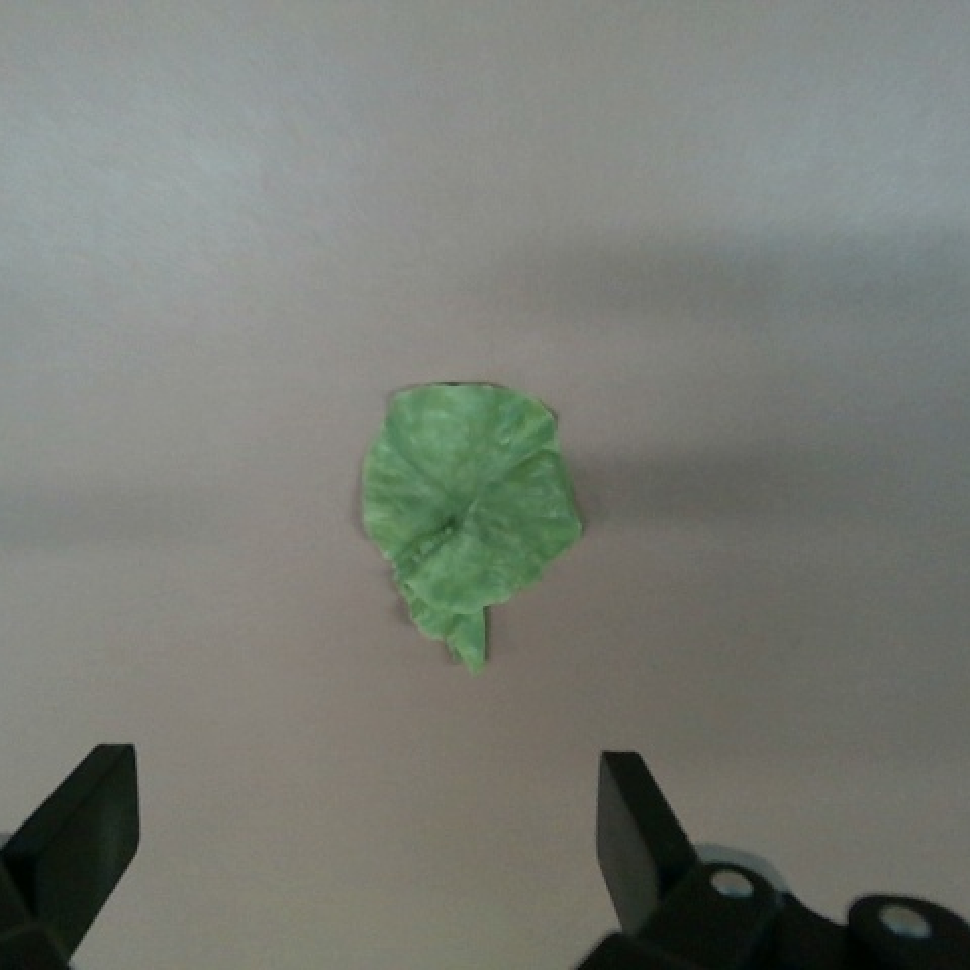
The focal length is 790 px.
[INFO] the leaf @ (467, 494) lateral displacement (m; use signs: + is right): 0.034
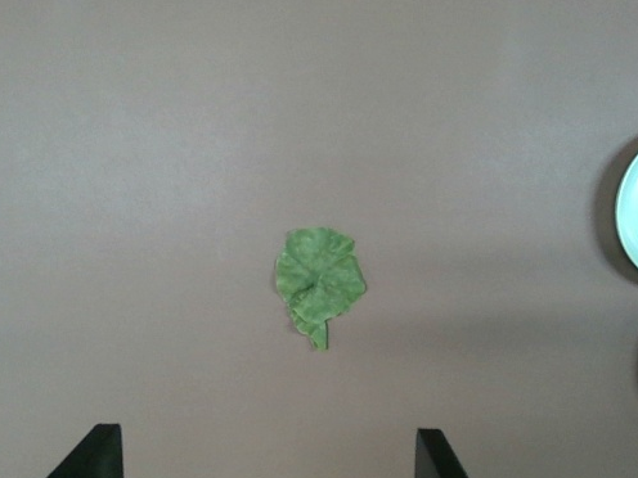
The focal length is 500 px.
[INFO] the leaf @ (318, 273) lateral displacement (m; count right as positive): 0.030
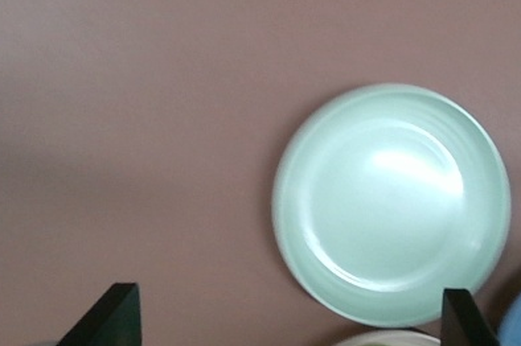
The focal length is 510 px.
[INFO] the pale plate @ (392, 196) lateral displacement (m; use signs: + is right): 0.068
